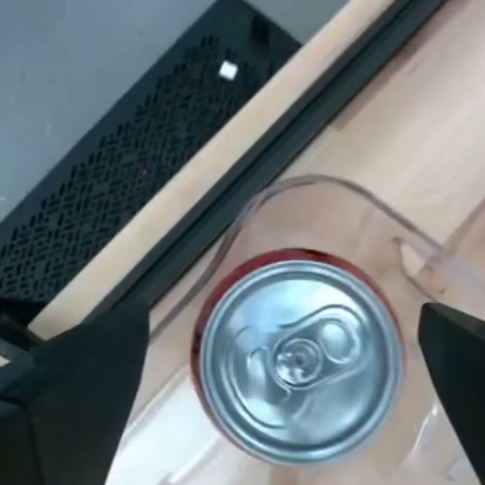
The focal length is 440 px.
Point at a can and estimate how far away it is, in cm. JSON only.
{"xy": [295, 350], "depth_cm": 10.8}
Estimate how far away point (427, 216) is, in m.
0.240
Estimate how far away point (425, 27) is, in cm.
25.5
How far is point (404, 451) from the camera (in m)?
0.223
